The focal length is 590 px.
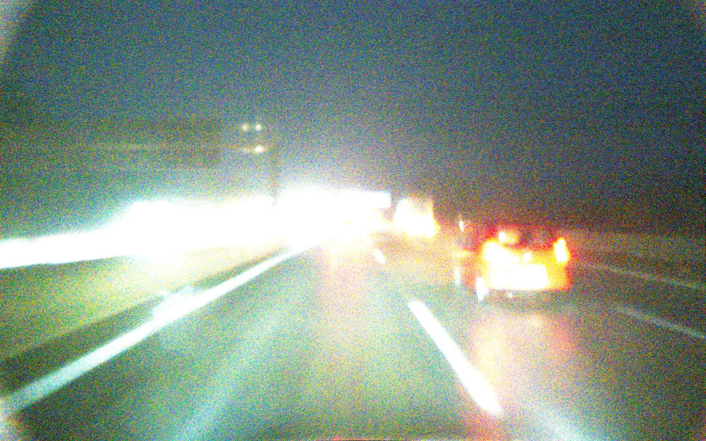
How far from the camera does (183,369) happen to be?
6153 millimetres

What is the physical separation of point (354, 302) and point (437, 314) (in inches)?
95.9

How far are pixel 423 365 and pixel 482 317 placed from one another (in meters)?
3.34

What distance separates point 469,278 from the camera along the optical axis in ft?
39.7

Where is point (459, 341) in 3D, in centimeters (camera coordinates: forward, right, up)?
(733, 124, -147)

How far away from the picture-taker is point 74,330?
7928mm

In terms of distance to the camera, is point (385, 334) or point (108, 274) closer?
point (385, 334)

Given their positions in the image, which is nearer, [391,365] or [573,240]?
[391,365]

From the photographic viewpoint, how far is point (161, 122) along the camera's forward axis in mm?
40467

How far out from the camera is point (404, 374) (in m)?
6.07

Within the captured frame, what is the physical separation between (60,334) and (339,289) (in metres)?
6.30

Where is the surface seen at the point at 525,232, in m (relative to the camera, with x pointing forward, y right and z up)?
(9.67, 2.71, -0.25)

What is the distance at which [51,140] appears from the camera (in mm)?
38666

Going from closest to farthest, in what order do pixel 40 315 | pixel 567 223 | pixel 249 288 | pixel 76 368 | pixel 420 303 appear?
pixel 76 368
pixel 40 315
pixel 567 223
pixel 420 303
pixel 249 288

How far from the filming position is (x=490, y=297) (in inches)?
405

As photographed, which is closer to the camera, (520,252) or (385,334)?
(385,334)

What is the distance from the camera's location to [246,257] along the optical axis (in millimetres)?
21243

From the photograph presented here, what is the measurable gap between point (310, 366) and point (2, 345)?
331cm

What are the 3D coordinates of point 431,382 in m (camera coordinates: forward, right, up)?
(5.77, 0.70, -1.53)

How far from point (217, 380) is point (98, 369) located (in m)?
1.39

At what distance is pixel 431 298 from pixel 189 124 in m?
32.6

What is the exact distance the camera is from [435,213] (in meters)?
63.3

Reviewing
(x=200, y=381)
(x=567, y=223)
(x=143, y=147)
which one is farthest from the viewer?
(x=143, y=147)
